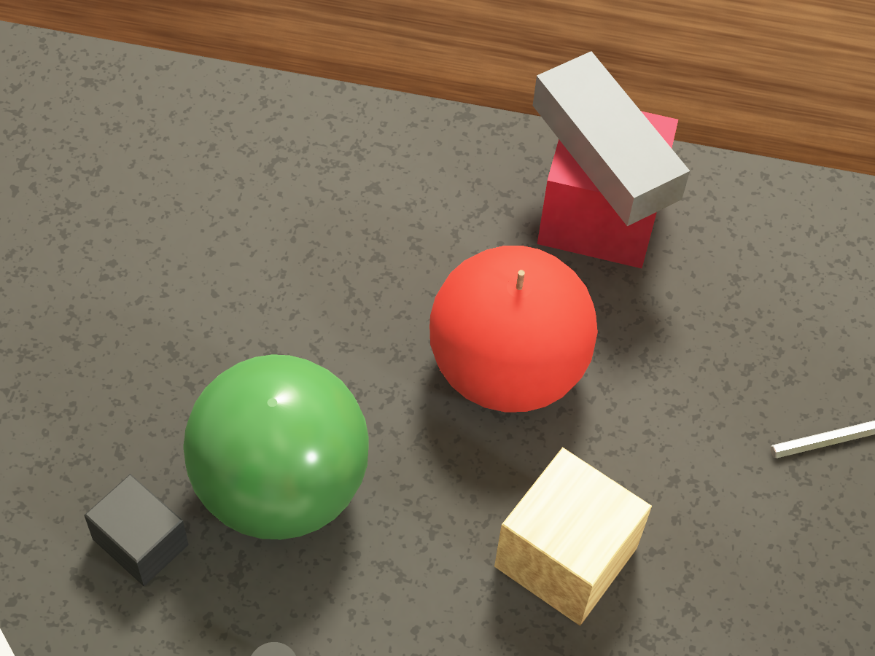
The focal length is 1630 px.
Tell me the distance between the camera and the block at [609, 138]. 0.648 m
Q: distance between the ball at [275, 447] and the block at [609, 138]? 0.188 m
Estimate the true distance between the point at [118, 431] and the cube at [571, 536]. 0.187 m
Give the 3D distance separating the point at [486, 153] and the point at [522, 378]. 0.146 m
